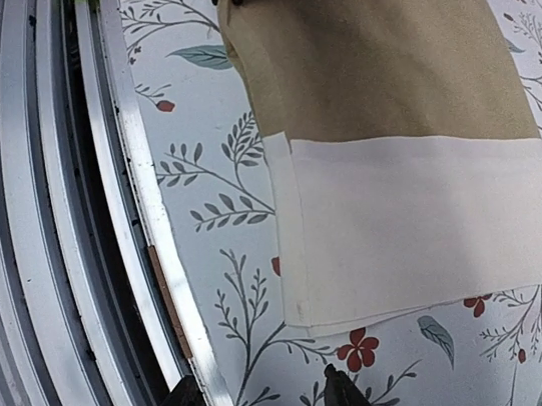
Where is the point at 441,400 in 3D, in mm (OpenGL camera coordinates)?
(80, -91, -127)

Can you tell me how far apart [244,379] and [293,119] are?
11.2cm

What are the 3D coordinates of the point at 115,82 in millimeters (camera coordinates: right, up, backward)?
(-84, 66, -165)

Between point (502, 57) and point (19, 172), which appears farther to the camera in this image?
point (502, 57)

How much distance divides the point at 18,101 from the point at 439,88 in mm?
221

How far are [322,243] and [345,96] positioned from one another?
6.7 centimetres

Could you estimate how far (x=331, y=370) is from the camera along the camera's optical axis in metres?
0.091

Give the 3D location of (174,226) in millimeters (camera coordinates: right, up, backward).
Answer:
(-40, -10, -137)

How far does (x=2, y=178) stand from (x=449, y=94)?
232 millimetres

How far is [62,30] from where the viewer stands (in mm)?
174

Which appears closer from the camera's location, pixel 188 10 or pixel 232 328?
pixel 232 328

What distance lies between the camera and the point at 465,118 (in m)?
0.149

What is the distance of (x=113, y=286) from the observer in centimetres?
15.1

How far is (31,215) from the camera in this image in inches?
5.34

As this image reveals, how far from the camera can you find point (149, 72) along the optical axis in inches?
5.91

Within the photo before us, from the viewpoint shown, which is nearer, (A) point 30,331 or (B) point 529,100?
(A) point 30,331

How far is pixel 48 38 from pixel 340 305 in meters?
0.209

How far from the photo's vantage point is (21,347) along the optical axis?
12.4 cm

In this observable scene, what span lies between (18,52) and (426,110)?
9.02 inches

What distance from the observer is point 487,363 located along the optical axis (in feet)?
0.427

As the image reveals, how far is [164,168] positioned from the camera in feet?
0.466
